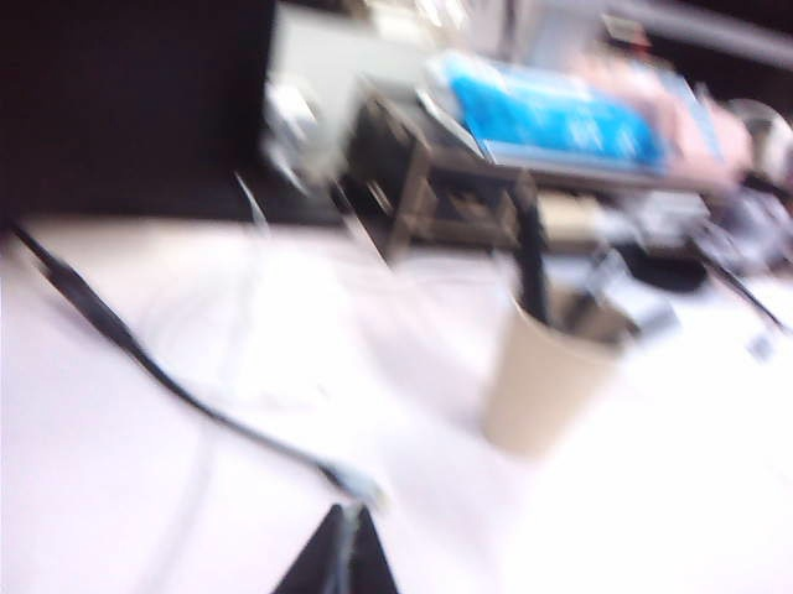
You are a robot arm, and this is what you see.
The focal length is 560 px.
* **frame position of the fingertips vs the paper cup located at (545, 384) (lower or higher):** lower
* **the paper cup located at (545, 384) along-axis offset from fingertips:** 173 mm
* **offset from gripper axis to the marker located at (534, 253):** right by 77 mm; down by 49 mm
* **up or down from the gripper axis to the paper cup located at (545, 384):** down
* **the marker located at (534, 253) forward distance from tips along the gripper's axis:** 219 mm
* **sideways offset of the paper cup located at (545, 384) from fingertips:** right by 80 mm
